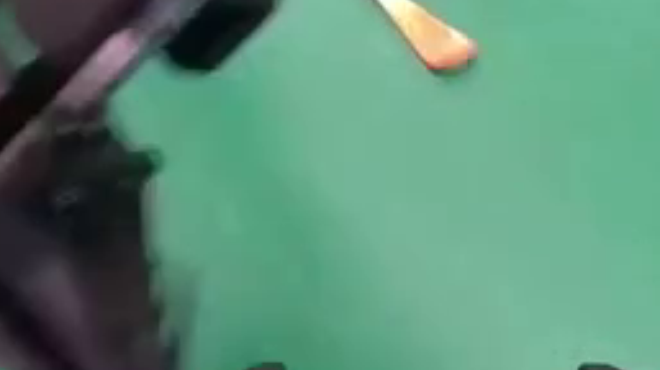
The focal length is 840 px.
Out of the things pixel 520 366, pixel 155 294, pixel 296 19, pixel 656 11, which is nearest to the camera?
pixel 155 294

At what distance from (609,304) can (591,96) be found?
94 mm

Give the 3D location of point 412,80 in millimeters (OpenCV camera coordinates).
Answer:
(35, -43, 361)

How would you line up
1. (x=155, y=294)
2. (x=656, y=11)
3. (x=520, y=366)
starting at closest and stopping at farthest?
(x=155, y=294) → (x=520, y=366) → (x=656, y=11)

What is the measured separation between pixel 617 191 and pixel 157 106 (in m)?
0.224

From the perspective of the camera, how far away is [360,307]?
0.295 meters

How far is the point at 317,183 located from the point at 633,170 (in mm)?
122

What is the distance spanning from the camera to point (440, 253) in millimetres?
298

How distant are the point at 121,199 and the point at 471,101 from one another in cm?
16.8

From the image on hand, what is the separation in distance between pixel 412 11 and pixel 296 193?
0.348 ft

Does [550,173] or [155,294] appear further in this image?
[550,173]

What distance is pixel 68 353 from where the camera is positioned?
0.694 ft

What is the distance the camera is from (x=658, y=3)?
340 mm

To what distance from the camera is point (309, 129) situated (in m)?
0.363

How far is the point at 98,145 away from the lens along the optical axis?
21.1 centimetres

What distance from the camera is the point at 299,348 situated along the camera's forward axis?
292mm

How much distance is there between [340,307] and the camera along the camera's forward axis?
11.71 inches

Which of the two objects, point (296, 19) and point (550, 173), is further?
point (296, 19)

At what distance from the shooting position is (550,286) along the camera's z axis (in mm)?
273

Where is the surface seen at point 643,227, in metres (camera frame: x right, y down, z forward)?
(0.105, 0.014, 0.276)

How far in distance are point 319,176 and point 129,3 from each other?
179 millimetres

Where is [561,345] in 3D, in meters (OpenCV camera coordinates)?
(0.073, 0.051, 0.258)

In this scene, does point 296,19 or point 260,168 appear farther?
point 296,19
